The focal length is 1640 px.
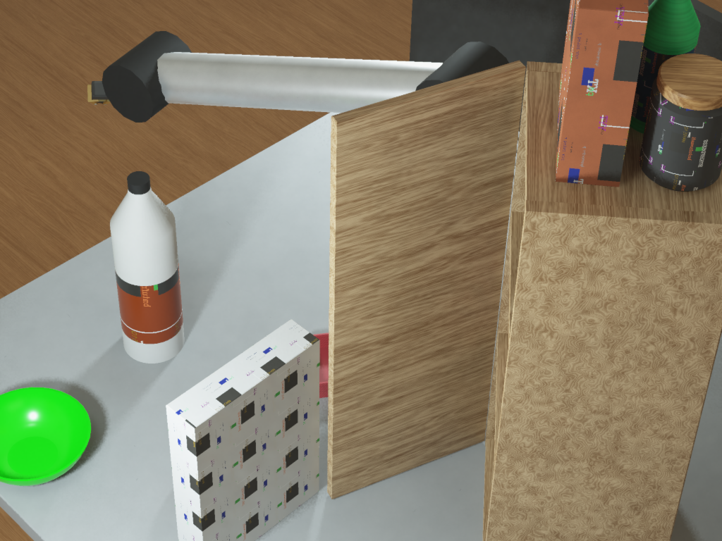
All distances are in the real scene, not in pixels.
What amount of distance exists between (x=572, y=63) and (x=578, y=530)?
2.175 ft

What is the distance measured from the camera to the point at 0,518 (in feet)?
10.34

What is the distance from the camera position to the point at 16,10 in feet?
14.35

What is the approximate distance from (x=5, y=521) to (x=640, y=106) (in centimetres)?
184.9

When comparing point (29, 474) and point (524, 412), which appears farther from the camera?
point (29, 474)

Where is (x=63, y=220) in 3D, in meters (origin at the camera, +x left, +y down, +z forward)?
(0.683, -0.114, 3.771)

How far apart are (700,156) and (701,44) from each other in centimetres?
76.9

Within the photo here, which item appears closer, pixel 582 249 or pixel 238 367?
pixel 582 249

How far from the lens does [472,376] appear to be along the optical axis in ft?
7.04

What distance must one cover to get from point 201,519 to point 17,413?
388 millimetres

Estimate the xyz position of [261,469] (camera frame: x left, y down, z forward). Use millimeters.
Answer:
(124, 249, 2047)

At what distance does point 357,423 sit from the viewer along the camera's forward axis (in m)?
2.10

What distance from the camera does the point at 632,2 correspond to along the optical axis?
153.6cm

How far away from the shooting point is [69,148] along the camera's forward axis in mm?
3958

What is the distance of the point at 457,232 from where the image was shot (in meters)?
1.95

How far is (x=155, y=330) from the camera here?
2308mm

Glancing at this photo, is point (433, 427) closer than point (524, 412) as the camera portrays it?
No

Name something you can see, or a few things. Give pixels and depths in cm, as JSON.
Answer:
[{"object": "bowl", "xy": [40, 434], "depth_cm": 224.6}, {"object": "box", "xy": [247, 439], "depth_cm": 198.4}]
